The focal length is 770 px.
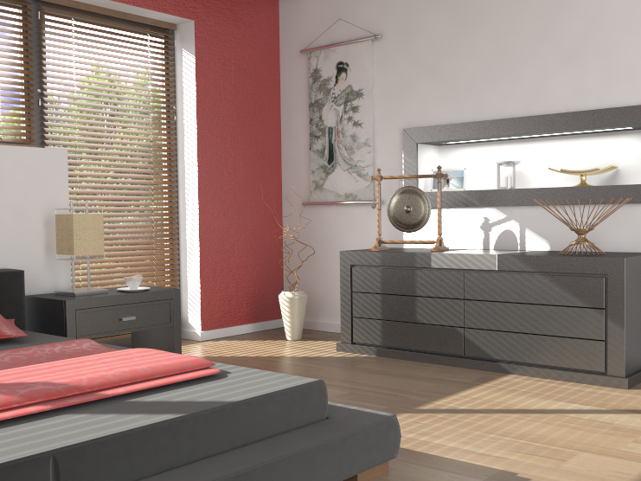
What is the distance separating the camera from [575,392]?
345cm

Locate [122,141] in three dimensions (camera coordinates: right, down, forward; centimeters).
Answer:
(-124, -62, 485)

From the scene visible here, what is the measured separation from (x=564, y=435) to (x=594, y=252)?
1.52m

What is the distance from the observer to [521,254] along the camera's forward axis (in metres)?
3.88

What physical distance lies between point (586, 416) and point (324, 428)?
4.32 feet

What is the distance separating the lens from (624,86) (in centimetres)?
402

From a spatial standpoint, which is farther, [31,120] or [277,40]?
[277,40]

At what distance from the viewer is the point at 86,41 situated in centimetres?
463

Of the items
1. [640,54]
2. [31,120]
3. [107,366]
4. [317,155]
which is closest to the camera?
[107,366]

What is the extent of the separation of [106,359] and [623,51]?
308cm

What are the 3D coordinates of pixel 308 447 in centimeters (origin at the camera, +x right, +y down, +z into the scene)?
(-3, 57, 209)

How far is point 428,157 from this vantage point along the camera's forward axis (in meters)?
4.98

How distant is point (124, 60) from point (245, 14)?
3.14 feet

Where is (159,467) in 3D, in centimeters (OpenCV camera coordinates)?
(-40, 56, 190)

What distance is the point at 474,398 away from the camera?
11.1 feet

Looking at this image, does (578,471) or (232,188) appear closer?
(578,471)

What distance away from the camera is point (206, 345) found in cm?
490

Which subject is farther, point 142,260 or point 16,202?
point 142,260

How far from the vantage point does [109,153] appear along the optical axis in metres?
4.76

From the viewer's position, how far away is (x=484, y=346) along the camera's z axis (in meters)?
3.98

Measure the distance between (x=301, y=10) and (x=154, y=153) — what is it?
150 cm

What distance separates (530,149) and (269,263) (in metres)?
2.03

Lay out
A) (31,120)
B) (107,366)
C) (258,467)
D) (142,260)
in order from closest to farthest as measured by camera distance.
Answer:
1. (258,467)
2. (107,366)
3. (31,120)
4. (142,260)
